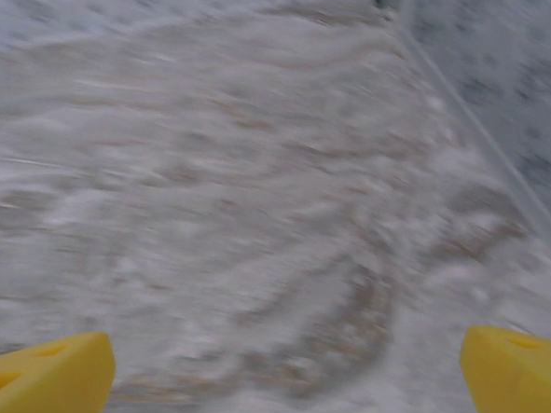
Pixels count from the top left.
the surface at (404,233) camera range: 28.4 centimetres.
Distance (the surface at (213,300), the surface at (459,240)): 19.3 centimetres.
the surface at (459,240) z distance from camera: 28.0 centimetres.
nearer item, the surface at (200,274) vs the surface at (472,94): The surface at (200,274).
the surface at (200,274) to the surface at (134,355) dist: 6.8 centimetres.
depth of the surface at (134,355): 23.8 centimetres.
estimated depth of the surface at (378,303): 25.5 centimetres.
